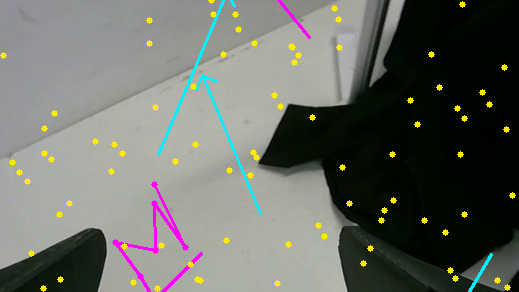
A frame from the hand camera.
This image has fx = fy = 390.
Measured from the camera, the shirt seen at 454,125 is 19.2 inches away.
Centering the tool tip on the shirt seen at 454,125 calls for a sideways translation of 11.0 inches right.
